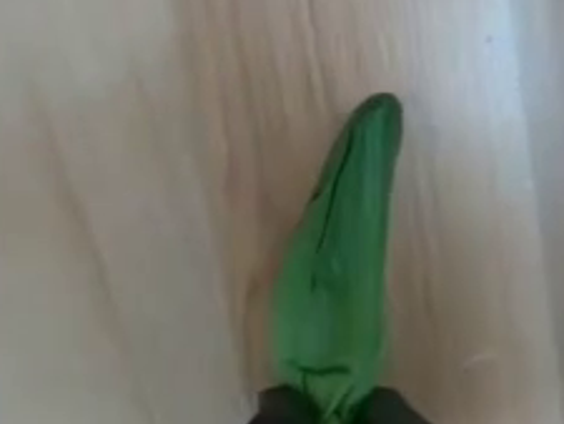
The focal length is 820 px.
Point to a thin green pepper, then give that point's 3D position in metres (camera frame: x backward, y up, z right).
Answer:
(347, 244), at (-0.105, -0.004, 0.008)

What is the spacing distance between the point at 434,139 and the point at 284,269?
0.027 meters

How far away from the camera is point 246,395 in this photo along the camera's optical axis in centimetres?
11.5

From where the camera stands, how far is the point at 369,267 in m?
0.105

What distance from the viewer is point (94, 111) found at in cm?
11.2

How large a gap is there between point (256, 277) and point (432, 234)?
0.025 metres

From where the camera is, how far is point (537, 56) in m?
0.110

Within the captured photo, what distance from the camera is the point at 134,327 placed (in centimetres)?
11.4

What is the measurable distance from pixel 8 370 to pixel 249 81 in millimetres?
53

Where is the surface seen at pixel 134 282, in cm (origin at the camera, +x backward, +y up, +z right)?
(-11.3, -1.0, -2.1)

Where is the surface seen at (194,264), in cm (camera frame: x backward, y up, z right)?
(-11.3, -0.7, -1.2)

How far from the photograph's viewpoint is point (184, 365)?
0.375 ft

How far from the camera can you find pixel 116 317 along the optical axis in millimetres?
114

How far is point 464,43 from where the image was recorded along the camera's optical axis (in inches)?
4.33
